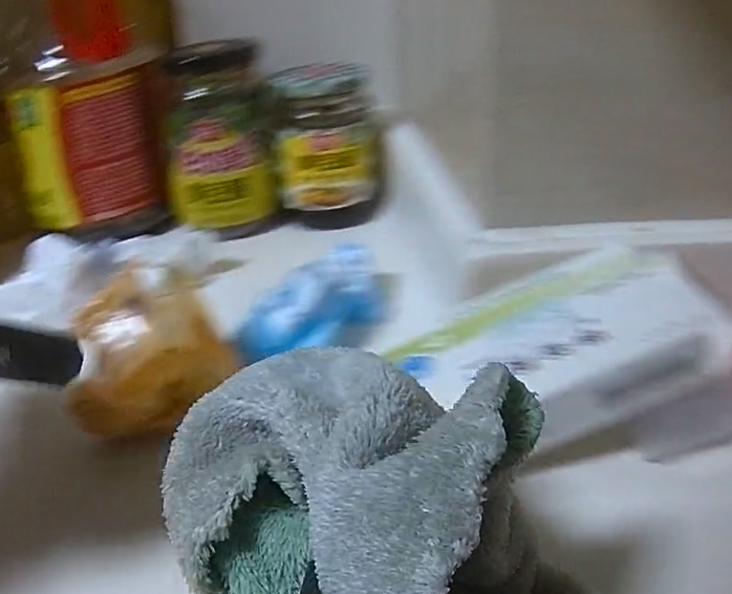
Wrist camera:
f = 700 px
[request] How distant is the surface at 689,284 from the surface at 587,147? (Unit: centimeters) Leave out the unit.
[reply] 7.7
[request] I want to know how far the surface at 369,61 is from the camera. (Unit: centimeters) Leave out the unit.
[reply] 48.3
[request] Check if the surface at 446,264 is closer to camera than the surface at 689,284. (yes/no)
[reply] No.
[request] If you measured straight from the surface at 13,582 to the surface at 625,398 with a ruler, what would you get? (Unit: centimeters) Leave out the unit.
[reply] 22.7
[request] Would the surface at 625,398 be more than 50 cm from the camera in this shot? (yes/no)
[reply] No.
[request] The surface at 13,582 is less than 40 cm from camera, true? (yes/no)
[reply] Yes.
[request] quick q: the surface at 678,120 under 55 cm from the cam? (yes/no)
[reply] Yes.
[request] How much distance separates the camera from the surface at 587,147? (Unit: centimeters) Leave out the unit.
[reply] 29.8
